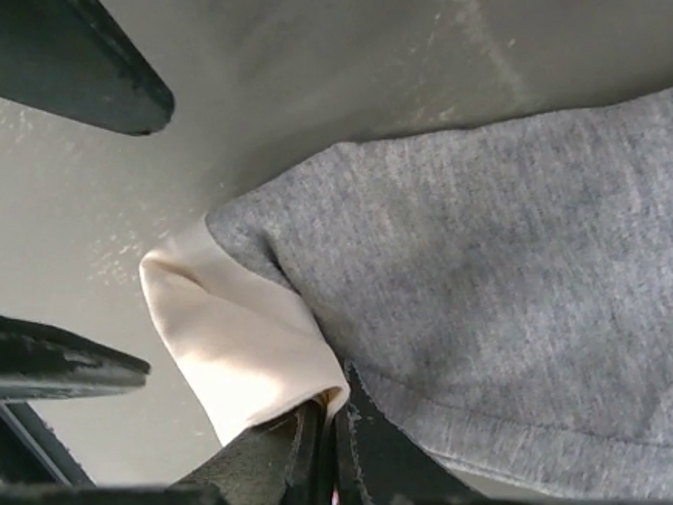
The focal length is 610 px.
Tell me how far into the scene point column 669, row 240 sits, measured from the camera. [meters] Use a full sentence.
In this image, the depth of point column 669, row 240 is roughly 0.112 m.
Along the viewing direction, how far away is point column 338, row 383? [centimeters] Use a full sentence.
Measured from the camera, point column 338, row 383 is 12.0 cm away.
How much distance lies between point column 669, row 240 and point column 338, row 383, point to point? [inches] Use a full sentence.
Between point column 669, row 240 and point column 338, row 383, the distance is 2.7 in.
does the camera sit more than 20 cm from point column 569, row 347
no
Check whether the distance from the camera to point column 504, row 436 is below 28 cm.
yes
